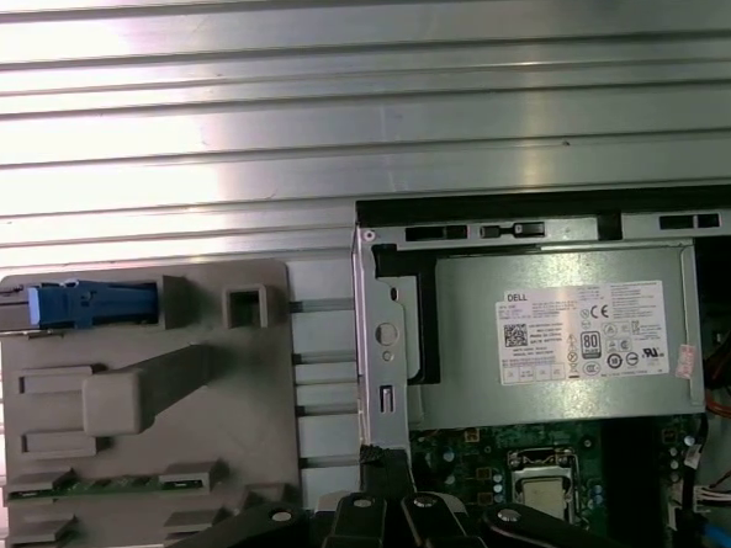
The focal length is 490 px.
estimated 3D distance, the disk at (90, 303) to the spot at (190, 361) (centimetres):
10
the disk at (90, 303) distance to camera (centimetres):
25
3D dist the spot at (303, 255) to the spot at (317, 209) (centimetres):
4
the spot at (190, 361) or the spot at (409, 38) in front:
spot at (190, 361)
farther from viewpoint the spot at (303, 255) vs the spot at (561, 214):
spot at (303, 255)
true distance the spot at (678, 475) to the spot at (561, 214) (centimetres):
26
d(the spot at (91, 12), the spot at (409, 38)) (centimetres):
25
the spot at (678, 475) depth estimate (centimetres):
35
